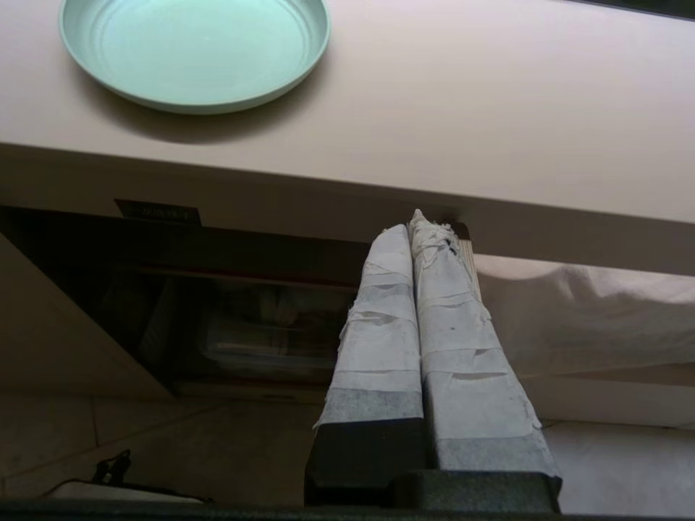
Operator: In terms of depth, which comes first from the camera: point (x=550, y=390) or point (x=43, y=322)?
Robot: point (x=43, y=322)
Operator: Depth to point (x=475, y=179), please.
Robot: about 13.8 inches
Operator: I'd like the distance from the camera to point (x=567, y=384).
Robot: about 33.8 inches
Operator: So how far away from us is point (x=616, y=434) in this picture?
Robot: about 45.9 inches
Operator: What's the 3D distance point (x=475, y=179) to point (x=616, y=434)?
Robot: about 44.6 inches
